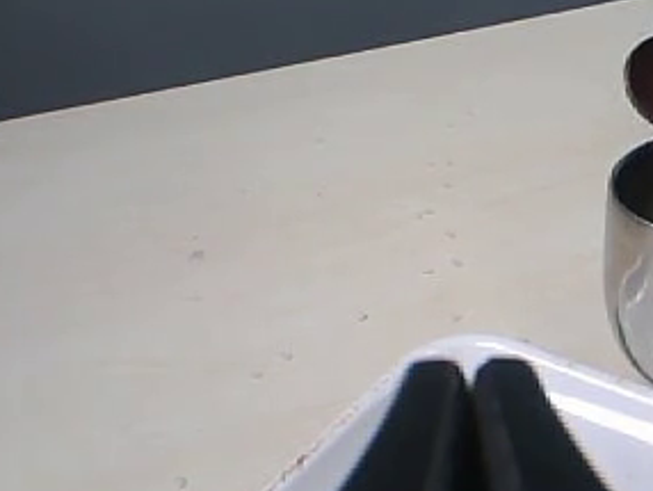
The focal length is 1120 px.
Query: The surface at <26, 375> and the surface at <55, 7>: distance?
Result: 53.9 cm
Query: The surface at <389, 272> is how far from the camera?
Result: 50.9 cm
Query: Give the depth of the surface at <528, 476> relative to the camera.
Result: 9.2 cm
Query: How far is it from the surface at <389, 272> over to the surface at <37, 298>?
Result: 16.6 cm
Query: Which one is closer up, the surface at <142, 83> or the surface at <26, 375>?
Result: The surface at <26, 375>
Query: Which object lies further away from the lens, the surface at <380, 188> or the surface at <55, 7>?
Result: The surface at <55, 7>
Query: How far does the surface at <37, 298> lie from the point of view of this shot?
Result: 54.7 cm
